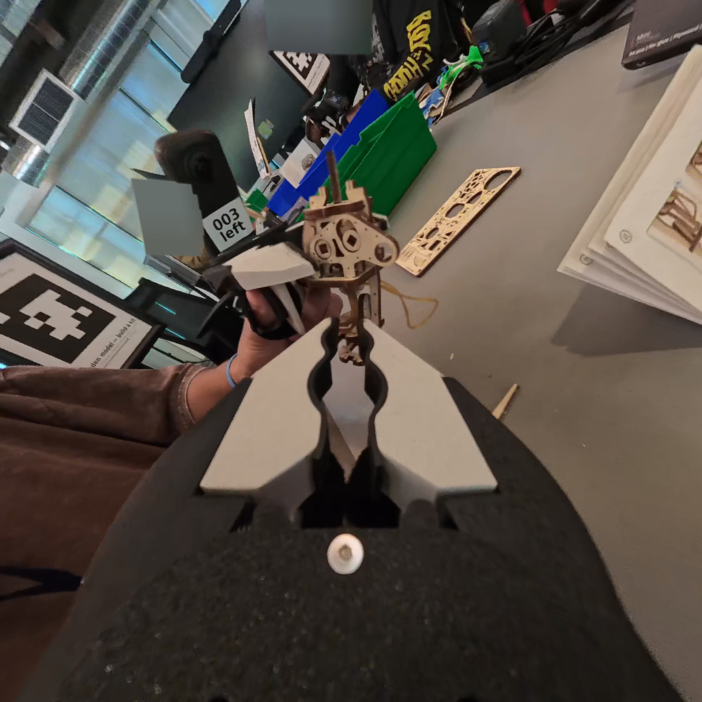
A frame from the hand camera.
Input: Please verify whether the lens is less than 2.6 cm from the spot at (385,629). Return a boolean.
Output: false
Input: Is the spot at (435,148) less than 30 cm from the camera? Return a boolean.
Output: false
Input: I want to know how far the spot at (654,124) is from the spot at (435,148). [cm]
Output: roughly 47.6 cm
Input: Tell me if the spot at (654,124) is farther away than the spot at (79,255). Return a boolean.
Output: false
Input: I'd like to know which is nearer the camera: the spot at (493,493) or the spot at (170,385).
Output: the spot at (493,493)
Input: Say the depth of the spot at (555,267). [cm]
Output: roughly 24.3 cm
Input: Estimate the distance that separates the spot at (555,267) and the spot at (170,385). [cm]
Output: roughly 45.2 cm
